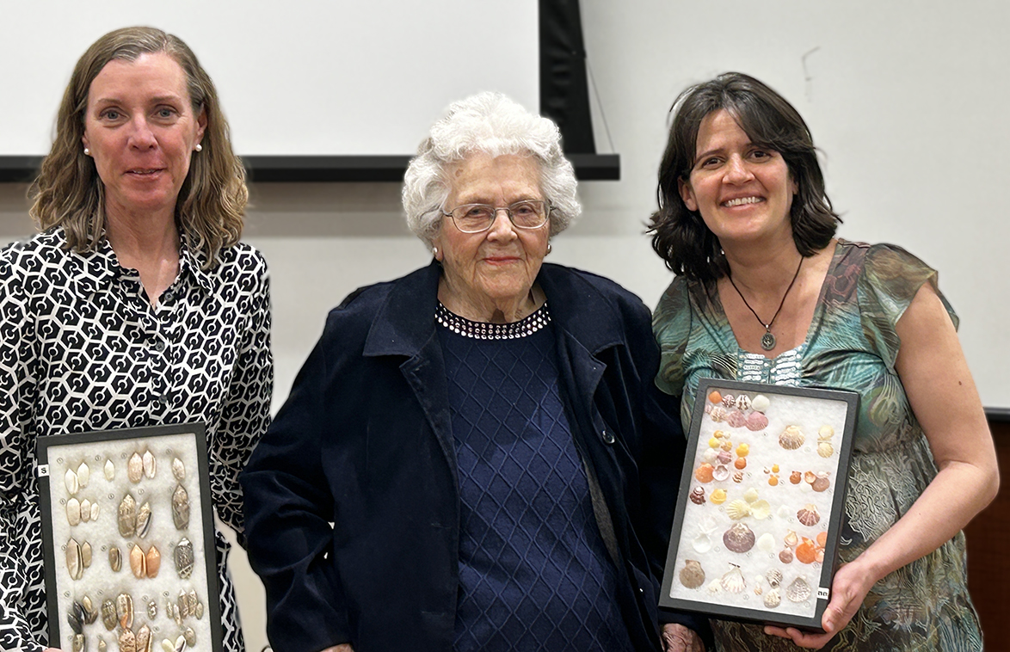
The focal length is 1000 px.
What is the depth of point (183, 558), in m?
1.74
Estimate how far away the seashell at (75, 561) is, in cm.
167.6
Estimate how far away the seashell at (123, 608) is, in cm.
169.5
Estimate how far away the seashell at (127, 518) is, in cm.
171.5
